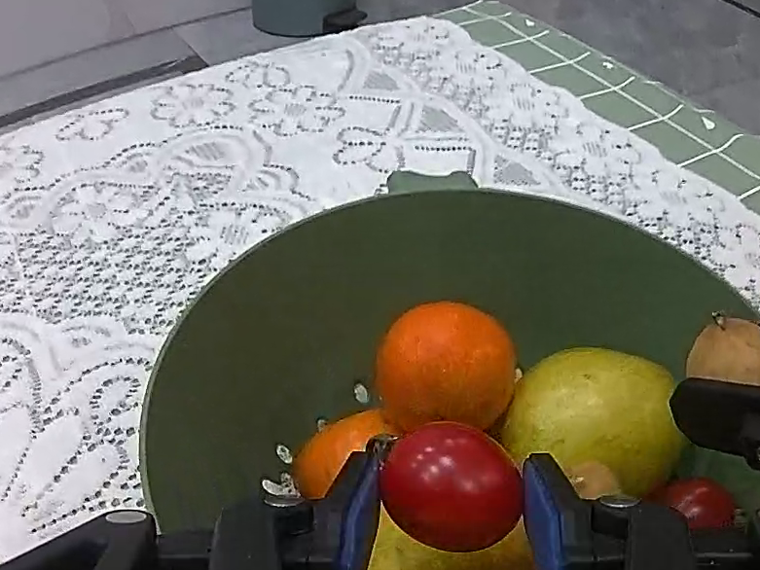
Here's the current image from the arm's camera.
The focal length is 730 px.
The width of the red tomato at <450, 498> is 3.0 centimetres.
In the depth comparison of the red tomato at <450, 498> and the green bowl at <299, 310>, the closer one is the red tomato.
